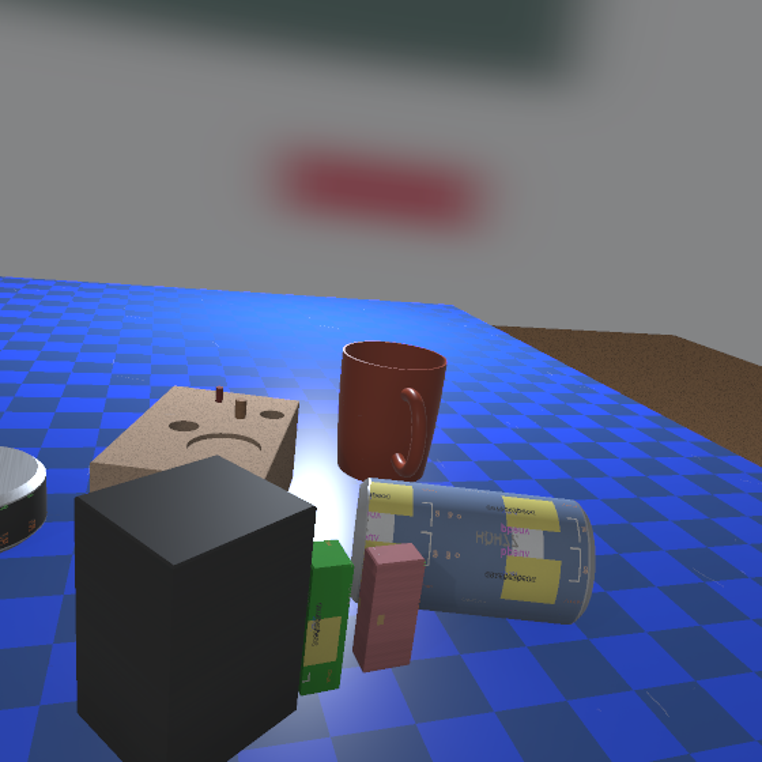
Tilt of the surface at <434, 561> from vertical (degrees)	18°
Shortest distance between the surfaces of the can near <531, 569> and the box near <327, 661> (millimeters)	26 mm
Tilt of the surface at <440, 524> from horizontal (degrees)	40°
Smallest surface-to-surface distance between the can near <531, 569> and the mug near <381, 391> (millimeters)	63 mm
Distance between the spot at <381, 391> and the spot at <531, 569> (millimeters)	186 mm
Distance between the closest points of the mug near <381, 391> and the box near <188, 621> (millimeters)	179 mm
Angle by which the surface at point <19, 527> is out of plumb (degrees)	0°
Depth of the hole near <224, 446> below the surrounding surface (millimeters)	3 mm
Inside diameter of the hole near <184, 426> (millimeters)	18 mm
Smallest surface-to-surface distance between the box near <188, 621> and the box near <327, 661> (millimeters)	7 mm
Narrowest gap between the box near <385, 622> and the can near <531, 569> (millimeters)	8 mm
